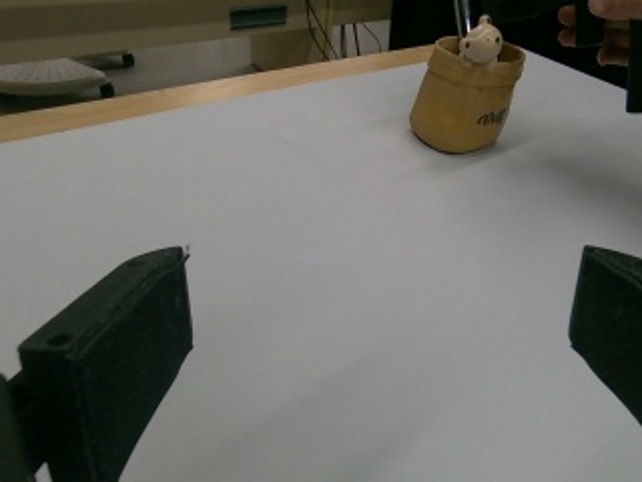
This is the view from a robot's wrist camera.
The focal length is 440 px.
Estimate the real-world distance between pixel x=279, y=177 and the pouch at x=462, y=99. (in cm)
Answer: 15.7 cm
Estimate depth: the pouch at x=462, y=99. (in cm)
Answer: 34.0 cm
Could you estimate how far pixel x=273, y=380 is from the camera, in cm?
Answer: 20.2 cm
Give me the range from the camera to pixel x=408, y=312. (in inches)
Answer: 9.3 in
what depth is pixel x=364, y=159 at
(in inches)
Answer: 14.0 in
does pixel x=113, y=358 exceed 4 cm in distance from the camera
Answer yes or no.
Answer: yes
